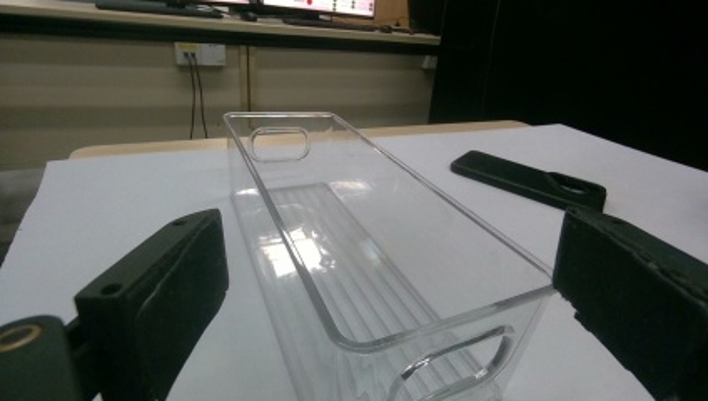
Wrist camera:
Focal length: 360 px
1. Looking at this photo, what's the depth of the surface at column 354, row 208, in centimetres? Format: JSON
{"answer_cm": 31.4}
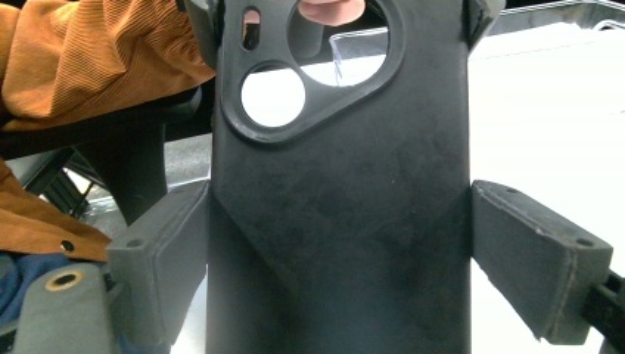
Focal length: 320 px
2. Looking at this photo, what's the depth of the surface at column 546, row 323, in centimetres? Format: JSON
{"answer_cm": 6.0}
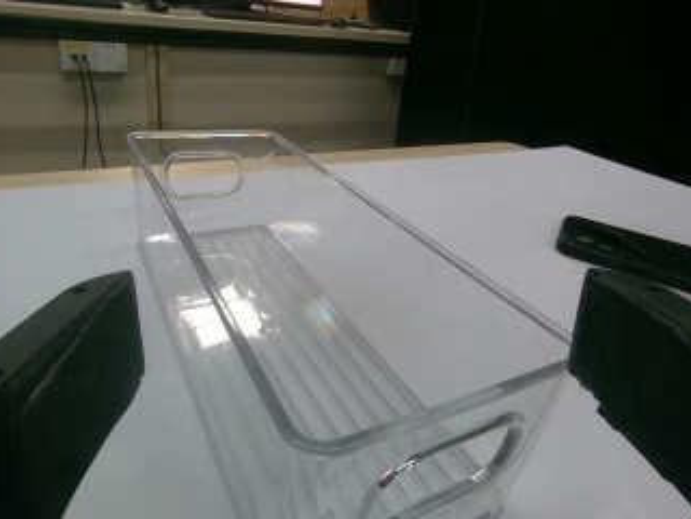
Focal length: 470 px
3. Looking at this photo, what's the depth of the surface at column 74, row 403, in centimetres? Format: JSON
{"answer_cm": 6.6}
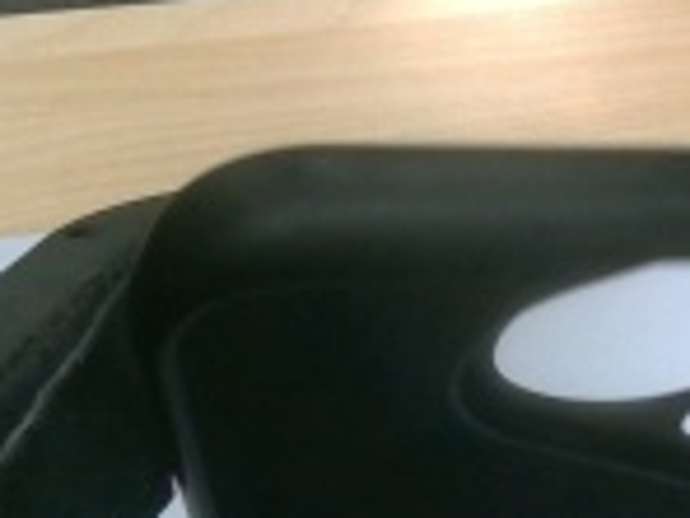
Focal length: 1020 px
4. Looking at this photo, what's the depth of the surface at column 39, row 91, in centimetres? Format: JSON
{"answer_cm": 32.2}
